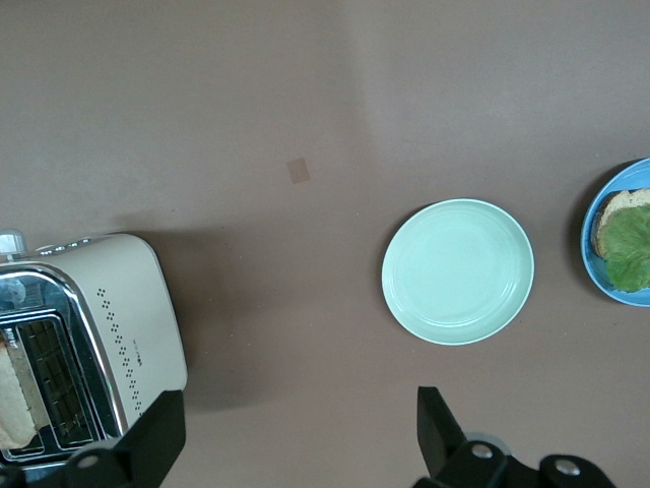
The gripper must shift which way to line up with the cream toaster at (122,325), left or right? Tell me briefly.

Left, judging by the image.

Is the gripper going to be short of the cream toaster at (122,325) even after moving 50cm in the direction it points? Answer yes or no.

No

